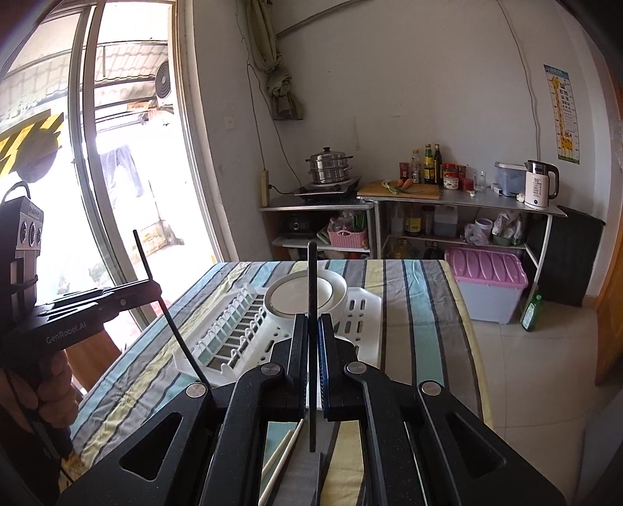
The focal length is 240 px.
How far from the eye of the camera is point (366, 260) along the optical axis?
1.993 ft

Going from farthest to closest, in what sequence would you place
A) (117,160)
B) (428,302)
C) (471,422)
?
(117,160), (428,302), (471,422)

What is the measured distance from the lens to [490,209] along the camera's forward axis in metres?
1.116

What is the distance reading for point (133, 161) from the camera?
6.132ft

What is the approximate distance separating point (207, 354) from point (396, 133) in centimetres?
145.8

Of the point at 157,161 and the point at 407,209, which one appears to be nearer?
the point at 407,209

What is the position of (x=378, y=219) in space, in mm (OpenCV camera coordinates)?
(350, -211, 1163)

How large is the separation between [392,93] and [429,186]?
2.056ft

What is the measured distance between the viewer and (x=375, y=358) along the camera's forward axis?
0.321m

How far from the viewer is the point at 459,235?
1233mm

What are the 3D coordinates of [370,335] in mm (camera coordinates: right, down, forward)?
(100, 121, 369)

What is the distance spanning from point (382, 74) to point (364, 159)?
597 millimetres

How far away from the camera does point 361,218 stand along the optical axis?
122.7 centimetres

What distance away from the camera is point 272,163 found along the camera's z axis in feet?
4.992

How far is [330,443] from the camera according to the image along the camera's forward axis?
0.227m

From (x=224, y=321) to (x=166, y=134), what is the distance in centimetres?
241.8

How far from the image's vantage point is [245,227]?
138.8cm

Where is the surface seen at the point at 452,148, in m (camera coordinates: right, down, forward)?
(0.857, -0.677, 1.134)

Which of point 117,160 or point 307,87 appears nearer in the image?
point 307,87

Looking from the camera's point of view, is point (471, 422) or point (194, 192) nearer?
point (471, 422)

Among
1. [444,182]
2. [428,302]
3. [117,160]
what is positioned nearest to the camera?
[428,302]

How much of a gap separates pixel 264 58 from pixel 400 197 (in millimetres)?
1308

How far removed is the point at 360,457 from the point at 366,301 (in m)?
0.294
